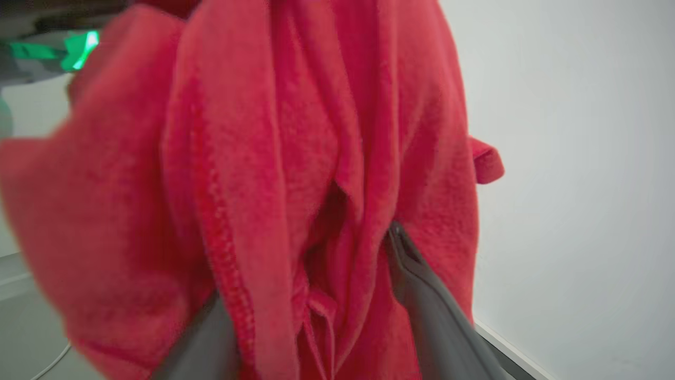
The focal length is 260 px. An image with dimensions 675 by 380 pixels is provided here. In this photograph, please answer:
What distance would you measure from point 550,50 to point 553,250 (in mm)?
350

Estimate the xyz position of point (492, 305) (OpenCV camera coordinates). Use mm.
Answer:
(366, 223, 600)

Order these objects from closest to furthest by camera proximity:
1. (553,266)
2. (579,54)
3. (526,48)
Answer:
(579,54), (526,48), (553,266)

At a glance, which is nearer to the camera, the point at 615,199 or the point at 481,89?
the point at 615,199

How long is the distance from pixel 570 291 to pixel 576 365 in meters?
0.17

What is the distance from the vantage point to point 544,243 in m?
0.48

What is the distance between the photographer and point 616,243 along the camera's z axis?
0.40 meters

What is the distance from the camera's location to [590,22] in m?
0.35

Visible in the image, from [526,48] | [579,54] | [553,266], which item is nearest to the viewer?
[579,54]

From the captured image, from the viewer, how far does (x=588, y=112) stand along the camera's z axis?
386mm

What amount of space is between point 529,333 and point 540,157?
381 mm

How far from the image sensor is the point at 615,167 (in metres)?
0.38

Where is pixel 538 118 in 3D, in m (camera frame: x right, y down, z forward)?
(0.352, -0.163, 0.439)

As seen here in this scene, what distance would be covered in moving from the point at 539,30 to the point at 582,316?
20.29 inches

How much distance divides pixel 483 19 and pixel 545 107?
0.654ft

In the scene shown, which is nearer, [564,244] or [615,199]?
[615,199]

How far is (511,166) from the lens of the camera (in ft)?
1.61

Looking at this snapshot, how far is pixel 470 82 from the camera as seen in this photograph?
0.51 metres

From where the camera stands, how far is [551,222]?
0.47 metres

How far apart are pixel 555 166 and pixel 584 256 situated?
0.17 meters

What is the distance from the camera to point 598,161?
39.2cm

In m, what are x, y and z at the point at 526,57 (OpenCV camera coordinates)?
(0.326, -0.265, 0.427)

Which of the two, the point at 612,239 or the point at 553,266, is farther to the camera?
the point at 553,266
